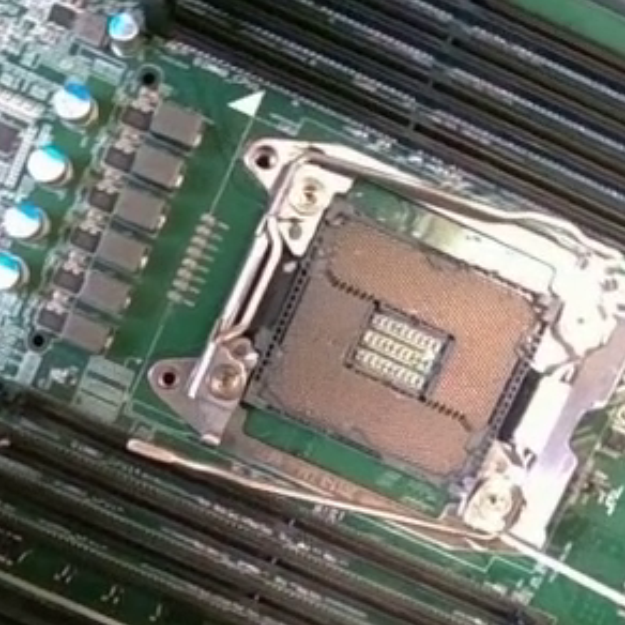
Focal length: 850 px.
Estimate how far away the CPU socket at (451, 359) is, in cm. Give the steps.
Actual size ≈ 8.5 cm
Endpoints: (241, 278), (588, 413)
Size in pixels = √((588 - 241)² + (413 - 278)²) = 372 px
Distance = focal length · actual size / size in pixels = 850 · 8.5 / 372 = 19.4 cm
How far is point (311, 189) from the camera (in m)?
0.191
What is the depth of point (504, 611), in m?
0.201
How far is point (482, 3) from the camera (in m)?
0.190
